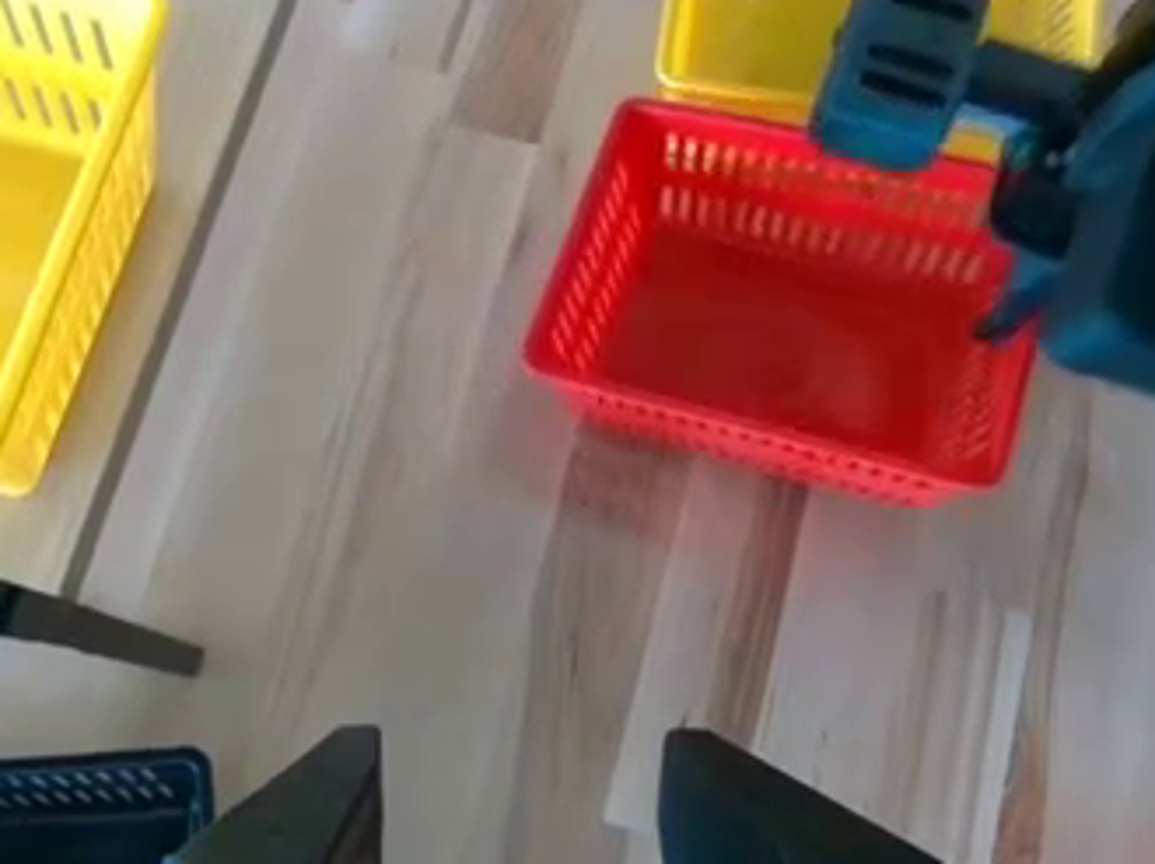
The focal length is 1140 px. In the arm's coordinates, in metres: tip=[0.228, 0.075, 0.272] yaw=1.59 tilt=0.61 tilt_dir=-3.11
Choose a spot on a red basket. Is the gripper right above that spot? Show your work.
Red basket: pixel (775, 281)
Where the gripper would land: (481, 859)
Gap right in the image: about 0.117 m
Gap up in the image: about 0.219 m
Image right, in the arm's axes = (cos(yaw), sin(yaw)) = (cos(1.59), sin(1.59)) = (-0.019, 1.000)
Image up, in the arm's axes = (-sin(yaw), cos(yaw)) = (-1.000, -0.019)
Move = gap right * image right + gap up * image up = 0.117 * (-0.019, 1.000) + 0.219 * (-1.000, -0.019) = (-0.221, 0.113) m
New position = tip + move = (0.228, 0.075) + (-0.221, 0.113) = (0.007, 0.188) m
Distance to move = sqrt((-0.221)^2 + 0.113^2) = 0.248 m
Lined up (within 0.02 m)? 0.248 >= 0.02, so no
